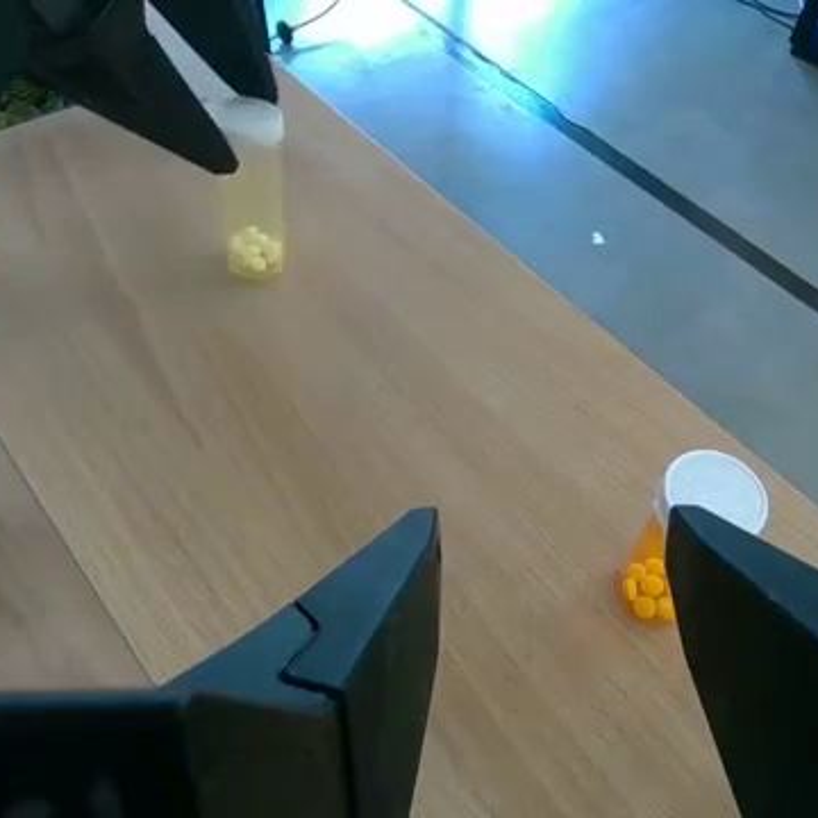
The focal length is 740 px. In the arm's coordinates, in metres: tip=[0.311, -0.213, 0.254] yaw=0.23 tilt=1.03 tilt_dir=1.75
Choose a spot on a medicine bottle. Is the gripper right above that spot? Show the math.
Medicine bottle: at (255, 205)
Going straight down, the gripper lands at: (500, 743)
Offset right in the image ≈ -0.092 m
Offset up in the image ≈ 0.168 m
Image right, in the arm's axes = (cos(yaw), sin(yaw)) = (cos(0.23), sin(0.23)) = (0.974, 0.228)
Image up, in the arm's axes = (-sin(yaw), cos(yaw)) = (-0.228, 0.974)
Move = offset right · image right + offset up · image up = -0.092 · (0.974, 0.228) + 0.168 · (-0.228, 0.974) = (-0.128, 0.143) m
Goal = tip + move = (0.311, -0.213) + (-0.128, 0.143) = (0.183, -0.070) m
Length of the move = √((-0.128)² + 0.143²) = 0.192 m
Lined up (within 0.02 m)? 0.192 ≥ 0.02, so no
